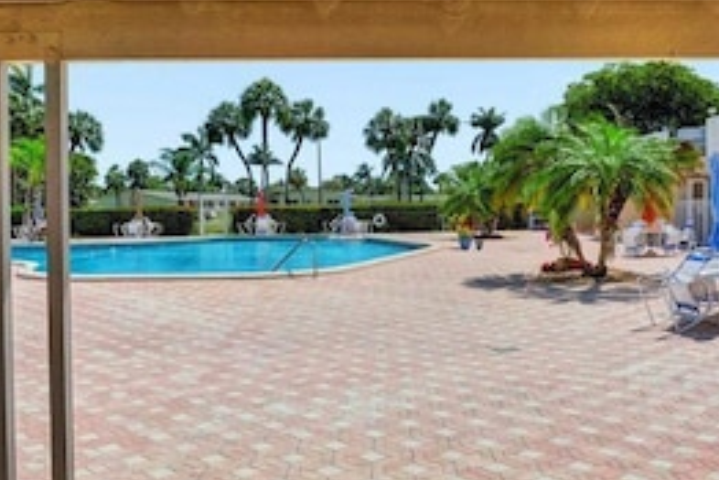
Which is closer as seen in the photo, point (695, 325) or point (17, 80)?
point (695, 325)

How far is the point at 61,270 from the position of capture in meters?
4.14

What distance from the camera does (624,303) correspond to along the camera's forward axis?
39.9 feet

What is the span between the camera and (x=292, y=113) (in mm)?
57936

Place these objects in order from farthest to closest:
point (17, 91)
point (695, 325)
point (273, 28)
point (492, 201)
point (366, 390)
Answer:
1. point (17, 91)
2. point (492, 201)
3. point (695, 325)
4. point (366, 390)
5. point (273, 28)

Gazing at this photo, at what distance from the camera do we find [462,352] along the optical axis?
8.73 meters

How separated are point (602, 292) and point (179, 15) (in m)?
11.1

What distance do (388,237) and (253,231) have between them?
661 centimetres

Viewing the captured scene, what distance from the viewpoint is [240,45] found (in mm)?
3940

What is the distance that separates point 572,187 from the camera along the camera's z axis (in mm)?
13882

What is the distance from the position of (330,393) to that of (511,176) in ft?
32.3

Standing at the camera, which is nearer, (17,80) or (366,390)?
(366,390)

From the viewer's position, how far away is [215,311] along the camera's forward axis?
12.3m

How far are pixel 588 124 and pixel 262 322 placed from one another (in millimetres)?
7928

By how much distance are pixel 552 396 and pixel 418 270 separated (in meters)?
11.4

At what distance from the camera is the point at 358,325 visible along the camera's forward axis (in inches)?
422

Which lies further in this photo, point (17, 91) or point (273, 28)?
point (17, 91)

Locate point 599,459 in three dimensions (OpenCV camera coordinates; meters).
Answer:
(1.64, 1.49, 5.08)

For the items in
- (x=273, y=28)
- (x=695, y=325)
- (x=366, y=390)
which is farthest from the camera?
(x=695, y=325)

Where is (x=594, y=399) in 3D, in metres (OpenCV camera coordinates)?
(2.08, 1.40, 6.57)

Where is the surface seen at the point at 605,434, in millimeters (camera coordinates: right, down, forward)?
(1858, 1460, 5608)

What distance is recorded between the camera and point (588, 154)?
13.9 metres

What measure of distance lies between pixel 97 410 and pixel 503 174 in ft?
36.1
